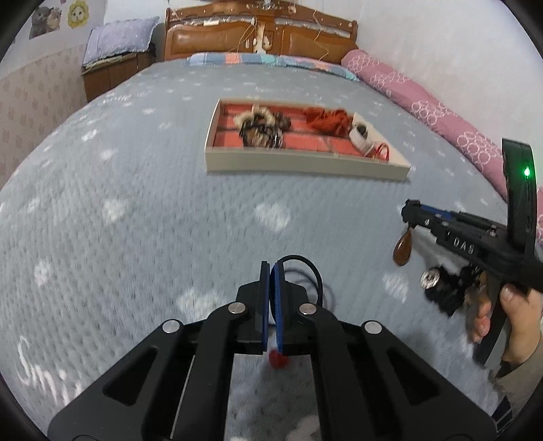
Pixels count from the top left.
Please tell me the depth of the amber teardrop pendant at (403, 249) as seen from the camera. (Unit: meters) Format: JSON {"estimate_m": 0.195}
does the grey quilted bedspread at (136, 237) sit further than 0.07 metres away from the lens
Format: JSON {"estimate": true}
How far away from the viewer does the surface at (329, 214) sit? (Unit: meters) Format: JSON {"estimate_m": 0.239}
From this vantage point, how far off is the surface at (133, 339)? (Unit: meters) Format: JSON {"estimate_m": 0.113}
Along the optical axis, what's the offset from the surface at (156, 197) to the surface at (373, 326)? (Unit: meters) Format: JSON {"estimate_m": -0.154}
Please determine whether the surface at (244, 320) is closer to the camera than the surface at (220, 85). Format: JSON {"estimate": true}
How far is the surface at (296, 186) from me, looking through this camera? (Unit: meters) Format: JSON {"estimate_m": 0.265}
